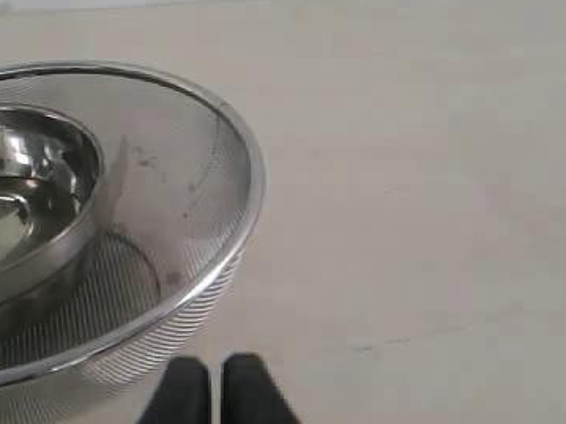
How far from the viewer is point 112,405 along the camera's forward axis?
1.066 feet

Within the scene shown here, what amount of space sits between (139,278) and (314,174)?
0.131 m

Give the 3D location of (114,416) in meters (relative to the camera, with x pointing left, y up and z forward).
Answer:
(0.070, -0.085, 0.320)

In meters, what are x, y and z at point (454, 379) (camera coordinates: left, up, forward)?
(-0.071, -0.070, 0.333)

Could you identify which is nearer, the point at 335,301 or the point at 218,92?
the point at 335,301

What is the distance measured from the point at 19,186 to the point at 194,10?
12.71 inches

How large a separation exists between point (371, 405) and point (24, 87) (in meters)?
0.238

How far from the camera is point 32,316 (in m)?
0.315

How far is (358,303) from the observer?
369 millimetres

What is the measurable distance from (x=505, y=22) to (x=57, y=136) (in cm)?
37.5

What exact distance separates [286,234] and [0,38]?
35.2 centimetres

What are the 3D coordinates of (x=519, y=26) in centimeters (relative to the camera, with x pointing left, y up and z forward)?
(-17.5, 13.9, 59.7)

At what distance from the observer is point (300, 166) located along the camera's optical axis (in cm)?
46.2

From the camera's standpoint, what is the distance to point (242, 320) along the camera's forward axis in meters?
0.362

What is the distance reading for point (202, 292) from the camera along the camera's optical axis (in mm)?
266

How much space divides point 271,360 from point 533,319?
0.388ft

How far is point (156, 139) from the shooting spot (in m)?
0.401

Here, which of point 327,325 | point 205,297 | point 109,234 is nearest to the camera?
point 205,297

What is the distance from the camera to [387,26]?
0.610m

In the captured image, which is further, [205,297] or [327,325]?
[327,325]

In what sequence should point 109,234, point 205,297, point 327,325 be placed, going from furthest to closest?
point 109,234
point 327,325
point 205,297

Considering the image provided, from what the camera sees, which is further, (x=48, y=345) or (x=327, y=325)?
(x=327, y=325)

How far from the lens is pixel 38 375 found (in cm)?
23.9
